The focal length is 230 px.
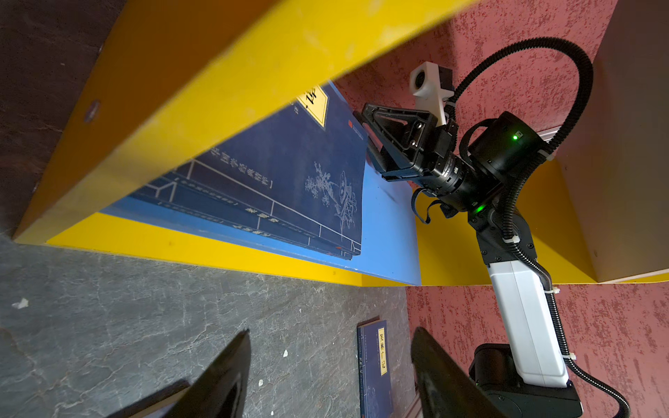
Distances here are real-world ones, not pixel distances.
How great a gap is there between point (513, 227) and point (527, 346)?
153 millimetres

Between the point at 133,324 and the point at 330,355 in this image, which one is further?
the point at 330,355

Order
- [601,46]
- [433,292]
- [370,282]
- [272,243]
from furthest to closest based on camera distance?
[433,292], [370,282], [601,46], [272,243]

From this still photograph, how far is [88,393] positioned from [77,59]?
0.253 m

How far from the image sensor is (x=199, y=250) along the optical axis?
0.251 m

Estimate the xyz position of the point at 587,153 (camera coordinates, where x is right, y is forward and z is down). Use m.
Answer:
(0.329, 0.302, -0.065)

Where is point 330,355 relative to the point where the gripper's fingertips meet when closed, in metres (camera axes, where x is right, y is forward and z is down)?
(-0.002, 0.329, 0.197)

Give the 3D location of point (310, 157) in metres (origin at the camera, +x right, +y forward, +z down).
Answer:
(-0.016, 0.182, -0.036)

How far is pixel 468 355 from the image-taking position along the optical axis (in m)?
0.761

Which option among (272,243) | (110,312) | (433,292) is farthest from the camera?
(433,292)

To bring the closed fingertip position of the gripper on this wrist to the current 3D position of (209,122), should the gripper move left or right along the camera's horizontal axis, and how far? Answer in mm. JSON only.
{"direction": "left", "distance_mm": 23}

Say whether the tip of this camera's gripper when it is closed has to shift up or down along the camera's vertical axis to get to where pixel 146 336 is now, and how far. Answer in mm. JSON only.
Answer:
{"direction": "down", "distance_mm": 57}

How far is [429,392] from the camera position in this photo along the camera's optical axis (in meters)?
0.081

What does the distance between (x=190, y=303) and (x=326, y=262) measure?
15.3 centimetres

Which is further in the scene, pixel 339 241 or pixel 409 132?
pixel 409 132

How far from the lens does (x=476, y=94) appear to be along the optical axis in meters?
0.585

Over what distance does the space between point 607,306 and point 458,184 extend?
0.700 meters

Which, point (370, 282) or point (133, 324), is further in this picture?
point (370, 282)

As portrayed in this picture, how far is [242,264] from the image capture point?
29.3cm

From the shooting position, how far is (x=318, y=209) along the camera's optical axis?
18.3 centimetres

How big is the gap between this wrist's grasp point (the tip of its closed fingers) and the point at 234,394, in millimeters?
36

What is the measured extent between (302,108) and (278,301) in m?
0.263

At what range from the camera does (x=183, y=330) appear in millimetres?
235

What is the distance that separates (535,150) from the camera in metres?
0.273

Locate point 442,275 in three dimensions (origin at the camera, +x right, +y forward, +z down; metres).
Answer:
(0.217, 0.459, 0.124)

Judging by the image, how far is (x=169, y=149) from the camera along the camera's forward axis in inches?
2.15

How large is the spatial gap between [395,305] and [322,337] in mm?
389
